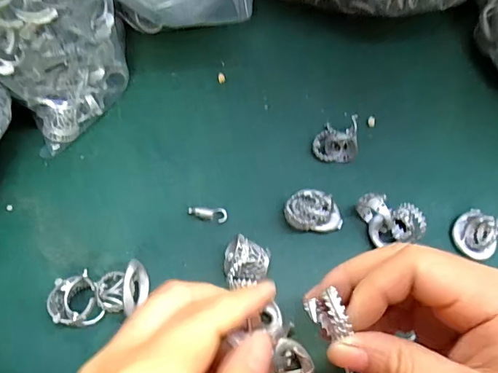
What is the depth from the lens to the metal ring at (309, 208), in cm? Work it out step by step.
Opposite edges: (283, 211), (339, 211)
Physical size across the view: about 3.8 cm
Size in pixels = 339 - 283 = 56 px
Focal length: about 430 px
Distance from the camera = focal length * physical size / size in pixels = 430 * 3.8 / 56 = 29.2 cm
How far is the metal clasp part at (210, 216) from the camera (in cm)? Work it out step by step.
Opposite edges: (188, 214), (227, 215)
Physical size across the view: about 2.7 cm
Size in pixels = sqrt((227 - 188)^2 + (215 - 214)^2) = 39 px
Distance from the camera = focal length * physical size / size in pixels = 430 * 2.7 / 39 = 29.8 cm
